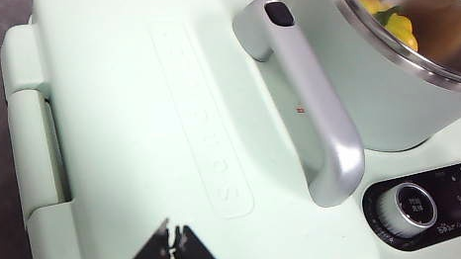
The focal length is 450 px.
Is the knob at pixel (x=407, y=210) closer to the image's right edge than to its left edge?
yes
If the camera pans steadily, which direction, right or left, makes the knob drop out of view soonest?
left
